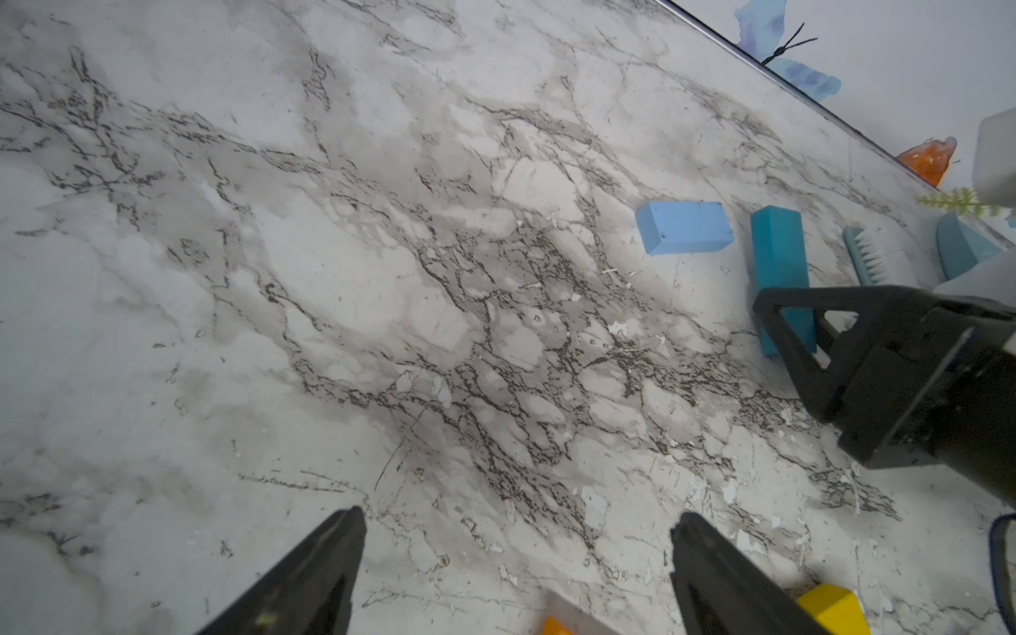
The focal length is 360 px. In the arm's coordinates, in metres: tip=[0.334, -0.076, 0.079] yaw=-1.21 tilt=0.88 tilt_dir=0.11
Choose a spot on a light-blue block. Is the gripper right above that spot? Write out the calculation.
Light-blue block: pixel (679, 228)
Spot straight below the gripper: (467, 505)
Gap right in the picture: about 0.123 m
Gap up in the picture: about 0.145 m
Picture right, in the arm's axes = (cos(yaw), sin(yaw)) = (cos(-1.21), sin(-1.21)) = (0.353, -0.936)
Picture up, in the arm's axes = (-sin(yaw), cos(yaw)) = (0.936, 0.353)
Move = gap right * picture right + gap up * picture up = 0.123 * (0.353, -0.936) + 0.145 * (0.936, 0.353) = (0.179, -0.064) m
Goal = tip + move = (0.334, -0.076) + (0.179, -0.064) = (0.513, -0.140) m
Length of the move = sqrt(0.179^2 + (-0.064)^2) = 0.190 m
Lined up (within 0.02 m)? 0.190 >= 0.02, so no
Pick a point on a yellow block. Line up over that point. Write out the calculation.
Yellow block: pixel (831, 602)
Spot straight below the gripper: (467, 505)
Gap right in the picture: about 0.176 m
Gap up in the picture: about -0.044 m
Picture right, in the arm's axes = (cos(yaw), sin(yaw)) = (cos(-1.21), sin(-1.21)) = (0.353, -0.936)
Picture up, in the arm's axes = (-sin(yaw), cos(yaw)) = (0.936, 0.353)
Move = gap right * picture right + gap up * picture up = 0.176 * (0.353, -0.936) + (-0.044) * (0.936, 0.353) = (0.021, -0.180) m
Goal = tip + move = (0.334, -0.076) + (0.021, -0.180) = (0.355, -0.256) m
Length of the move = sqrt(0.021^2 + (-0.180)^2) = 0.181 m
Lined up before the move (within 0.02 m)? 0.181 >= 0.02, so no
